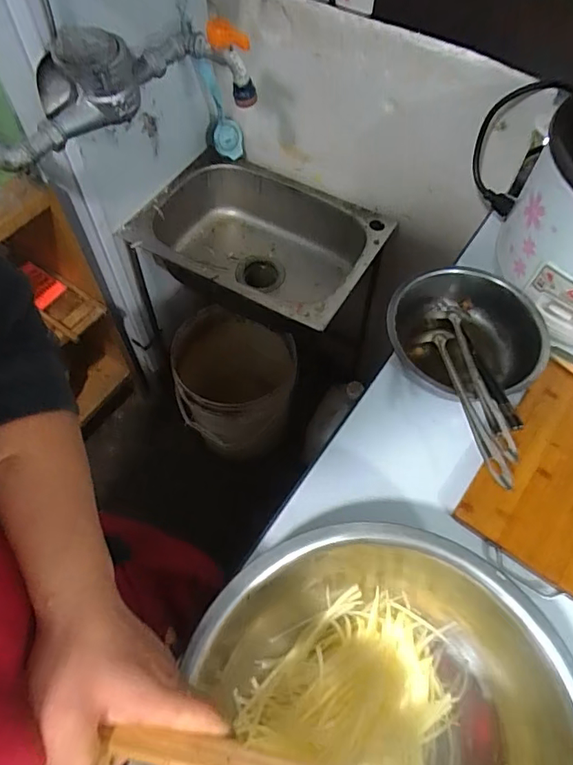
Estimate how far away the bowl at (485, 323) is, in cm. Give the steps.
Opposite edges: (387, 333), (548, 333)
Real size ≈ 21.8 cm
Size in pixels = 548 − 387 = 161 px
Focal length ≈ 520 px
Depth = focal length × real size ÷ size in pixels = 520 × 21.8 ÷ 161 = 70.4 cm
